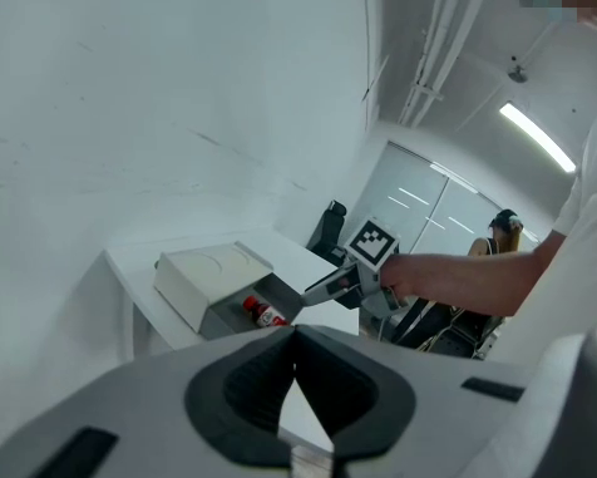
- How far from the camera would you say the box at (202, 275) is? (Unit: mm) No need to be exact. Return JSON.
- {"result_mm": 252}
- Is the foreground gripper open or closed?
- The gripper looks closed, with its black fingers meeting at the tips.
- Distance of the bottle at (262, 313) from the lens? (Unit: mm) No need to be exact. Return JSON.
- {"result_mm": 282}
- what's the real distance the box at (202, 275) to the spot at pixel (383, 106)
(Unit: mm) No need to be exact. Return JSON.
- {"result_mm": 2856}
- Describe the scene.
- A white table stands against a white wall, holding a pale box with an open grey drawer that has a red item with a white label inside. A person's arm reaches in from the right with a hand-held device bearing a black-and-white square marker. Another person is visible in the background near glass panels, and a bright strip light hangs from the ceiling.
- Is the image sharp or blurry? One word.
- Blurry
